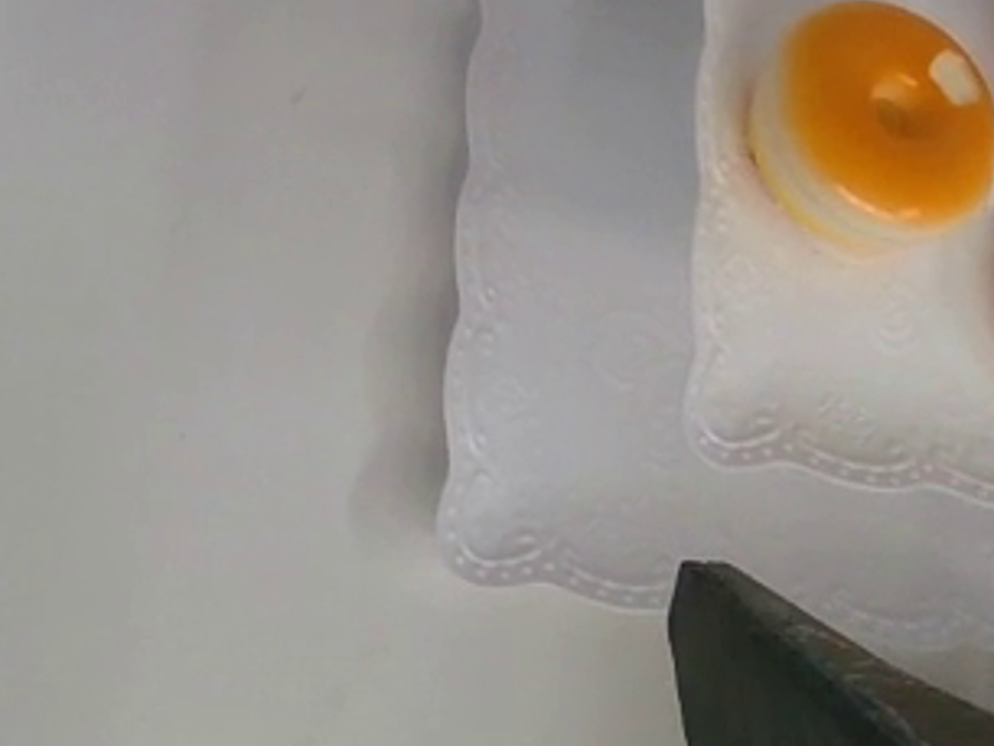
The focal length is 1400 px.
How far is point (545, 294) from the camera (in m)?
0.50
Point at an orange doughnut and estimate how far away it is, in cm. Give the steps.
Location: (875, 128)
Endpoints: (815, 13), (927, 237)
Size in pixels = sqrt((927 - 815)^2 + (237 - 13)^2) = 250 px
Real size: about 6.6 cm
Depth = focal length * real size / size in pixels = 1400 * 6.6 / 250 = 37.0 cm
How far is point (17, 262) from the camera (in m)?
0.46
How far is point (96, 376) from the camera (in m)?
0.46
